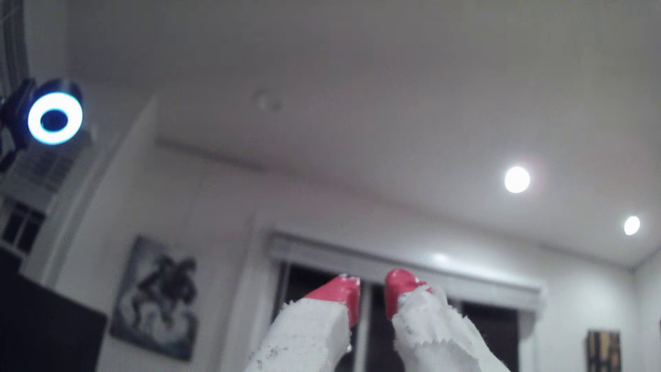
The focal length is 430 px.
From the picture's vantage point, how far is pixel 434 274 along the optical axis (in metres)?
1.305

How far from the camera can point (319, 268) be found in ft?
4.045

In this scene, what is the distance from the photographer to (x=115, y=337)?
0.969 metres
